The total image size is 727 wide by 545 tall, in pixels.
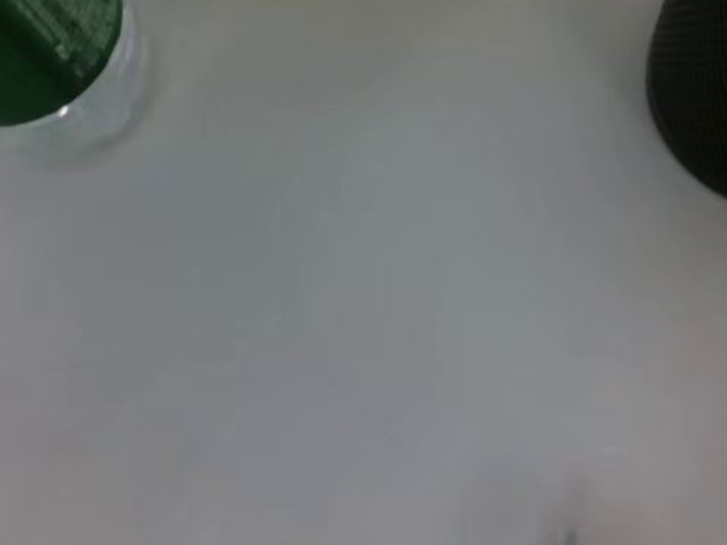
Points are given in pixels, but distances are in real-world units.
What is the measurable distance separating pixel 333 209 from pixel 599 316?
0.074 meters

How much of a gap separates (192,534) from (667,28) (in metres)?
0.167

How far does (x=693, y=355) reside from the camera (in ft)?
0.700

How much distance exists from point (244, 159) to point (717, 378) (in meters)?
0.134

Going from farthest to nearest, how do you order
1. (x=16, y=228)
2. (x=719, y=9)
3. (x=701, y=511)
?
(x=16, y=228)
(x=701, y=511)
(x=719, y=9)

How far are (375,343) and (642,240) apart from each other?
72 mm

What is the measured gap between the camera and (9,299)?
9.53 inches

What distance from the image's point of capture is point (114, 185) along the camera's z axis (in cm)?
24.8

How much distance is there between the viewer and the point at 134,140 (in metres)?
0.251

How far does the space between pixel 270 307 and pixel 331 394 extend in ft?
0.094

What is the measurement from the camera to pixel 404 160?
0.238m

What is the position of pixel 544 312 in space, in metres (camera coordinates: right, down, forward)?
(0.045, 0.010, 0.221)

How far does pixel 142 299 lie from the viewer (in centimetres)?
23.7

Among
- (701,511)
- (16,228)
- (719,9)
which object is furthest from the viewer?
(16,228)

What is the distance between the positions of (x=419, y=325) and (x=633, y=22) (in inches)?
3.94

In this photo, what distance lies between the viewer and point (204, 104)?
0.251m

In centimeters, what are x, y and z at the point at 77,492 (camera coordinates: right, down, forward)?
(-7.4, 5.7, 22.5)

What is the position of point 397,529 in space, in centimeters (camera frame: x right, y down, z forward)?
(0.8, 6.3, 21.1)

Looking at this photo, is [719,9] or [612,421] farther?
[612,421]

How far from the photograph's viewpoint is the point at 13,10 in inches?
7.56

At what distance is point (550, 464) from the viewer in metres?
0.211

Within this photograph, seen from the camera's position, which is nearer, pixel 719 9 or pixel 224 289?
pixel 719 9

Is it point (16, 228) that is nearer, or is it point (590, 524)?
point (590, 524)
